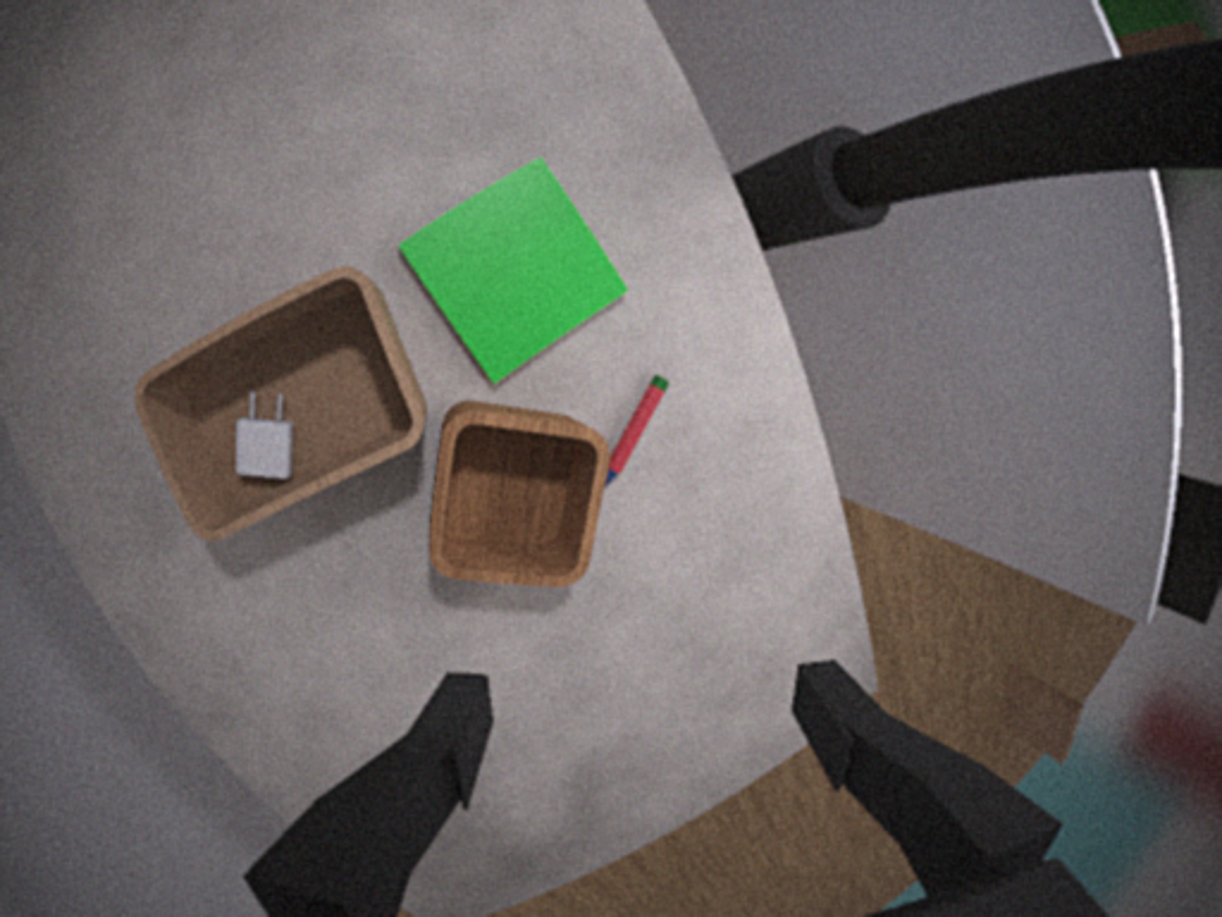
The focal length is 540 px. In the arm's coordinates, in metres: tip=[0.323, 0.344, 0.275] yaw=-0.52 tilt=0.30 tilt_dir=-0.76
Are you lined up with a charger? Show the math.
Charger: pixel (266, 442)
Going straight down, the gripper lands at: (512, 477)
Gap right in the image ≈ -0.154 m
Gap up in the image ≈ 0.036 m
Image right, in the arm's axes = (cos(yaw), sin(yaw)) = (cos(-0.52), sin(-0.52)) = (0.868, -0.497)
Image up, in the arm's axes = (-sin(yaw), cos(yaw)) = (0.497, 0.868)
Move = gap right * image right + gap up * image up = -0.154 * (0.868, -0.497) + 0.036 * (0.497, 0.868) = (-0.116, 0.108) m
Target = tip + move = (0.323, 0.344) + (-0.116, 0.108) = (0.207, 0.452) m
Distance to move = sqrt((-0.116)^2 + 0.108^2) = 0.158 m
Lined up (within 0.02 m)? 0.158 >= 0.02, so no
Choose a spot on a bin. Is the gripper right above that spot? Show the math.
Bin: pixel (516, 495)
Going straight down, the gripper lands at: (512, 477)
Gap right in the image ≈ 0.002 m
Gap up in the image ≈ -0.012 m
Image right, in the arm's axes = (cos(yaw), sin(yaw)) = (cos(-0.52), sin(-0.52)) = (0.868, -0.497)
Image up, in the arm's axes = (-sin(yaw), cos(yaw)) = (0.497, 0.868)
Move = gap right * image right + gap up * image up = 0.002 * (0.868, -0.497) + (-0.012) * (0.497, 0.868) = (-0.004, -0.011) m
Target = tip + move = (0.323, 0.344) + (-0.004, -0.011) = (0.319, 0.333) m
Distance to move = sqrt((-0.004)^2 + (-0.011)^2) = 0.012 m
Lined up (within 0.02 m)? 0.012 < 0.02, so yes
